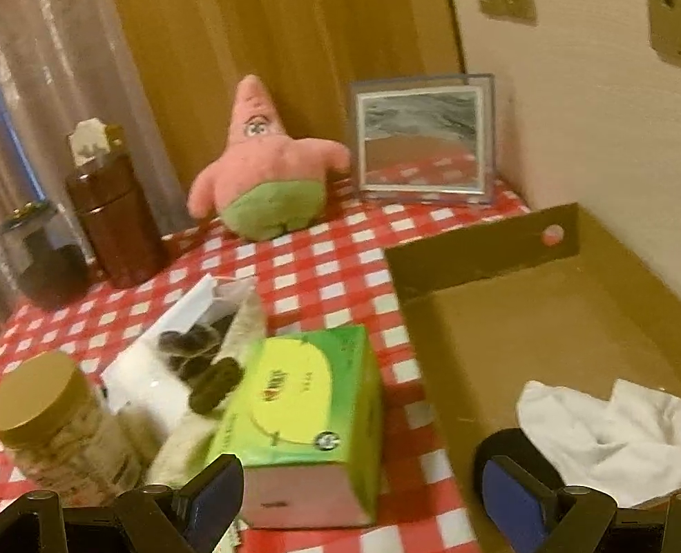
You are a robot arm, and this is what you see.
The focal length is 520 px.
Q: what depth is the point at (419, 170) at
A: 70.5cm
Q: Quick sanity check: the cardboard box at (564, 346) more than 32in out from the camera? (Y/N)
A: N
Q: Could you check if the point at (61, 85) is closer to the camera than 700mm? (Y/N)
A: N
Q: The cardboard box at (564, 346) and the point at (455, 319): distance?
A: 11.0cm
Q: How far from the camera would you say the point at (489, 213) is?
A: 65.4cm
